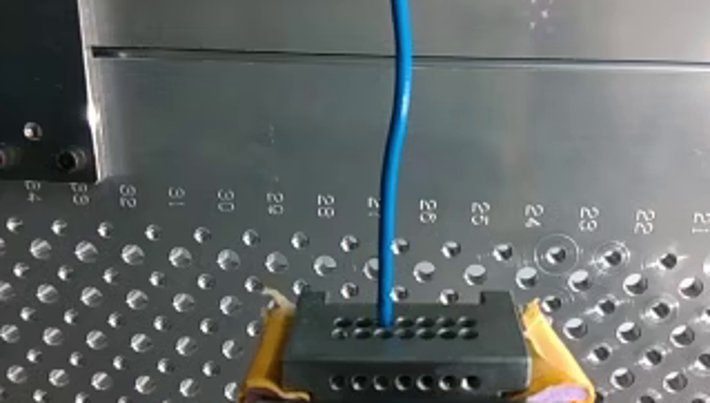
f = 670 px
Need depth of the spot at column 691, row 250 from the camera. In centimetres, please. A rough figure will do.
24 centimetres

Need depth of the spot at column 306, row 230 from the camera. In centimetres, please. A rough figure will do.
27 centimetres

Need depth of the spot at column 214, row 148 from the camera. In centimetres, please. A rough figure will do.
26 centimetres

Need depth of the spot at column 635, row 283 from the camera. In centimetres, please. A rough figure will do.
25 centimetres

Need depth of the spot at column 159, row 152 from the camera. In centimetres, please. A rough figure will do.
27 centimetres

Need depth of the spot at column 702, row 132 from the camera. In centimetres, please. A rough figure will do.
23 centimetres

